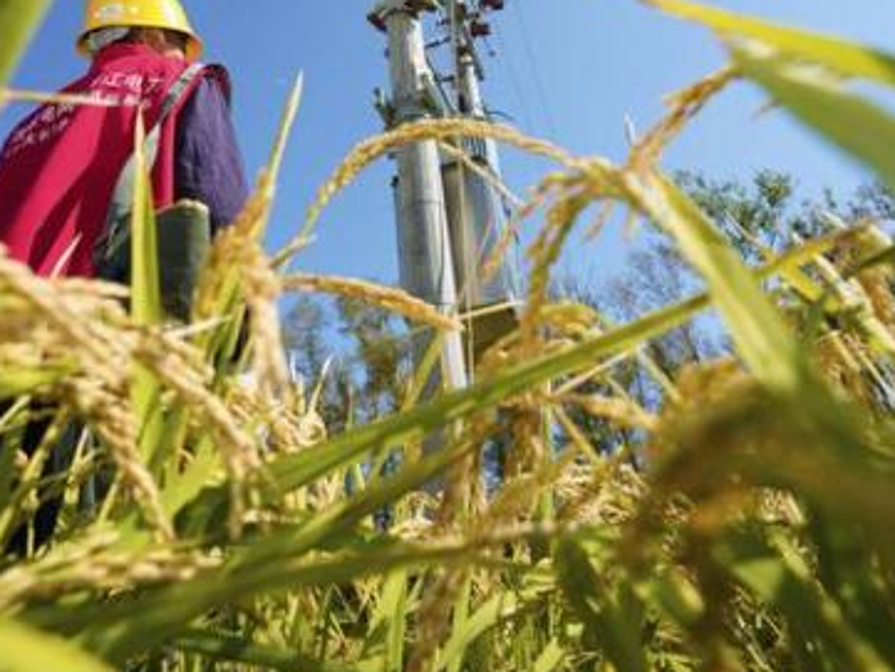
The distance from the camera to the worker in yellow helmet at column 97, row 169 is 2.1 meters.
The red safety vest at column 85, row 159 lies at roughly 2.0 meters from the camera.
